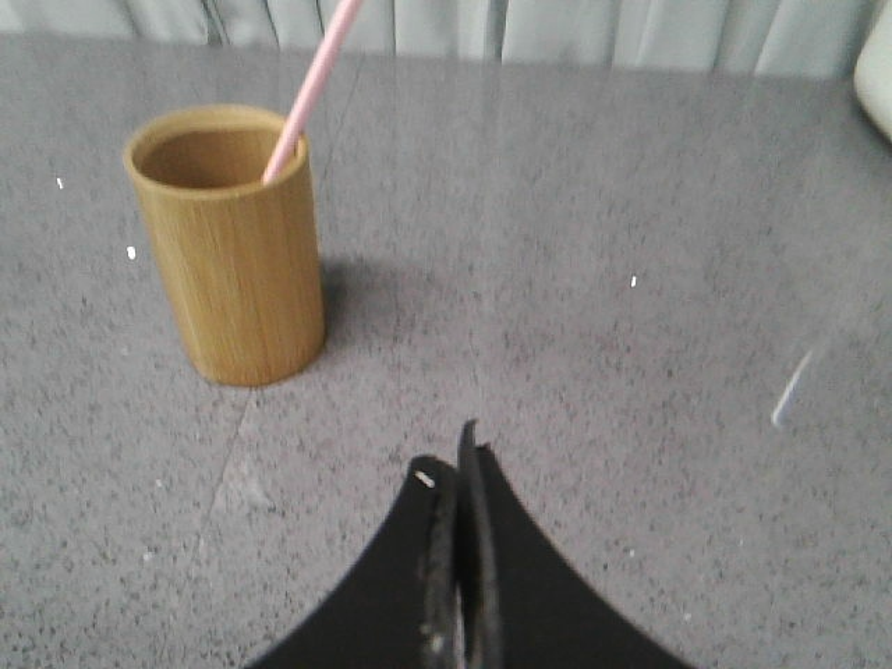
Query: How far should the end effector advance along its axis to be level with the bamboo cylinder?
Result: 8.0in
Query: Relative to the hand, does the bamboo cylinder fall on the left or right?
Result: left
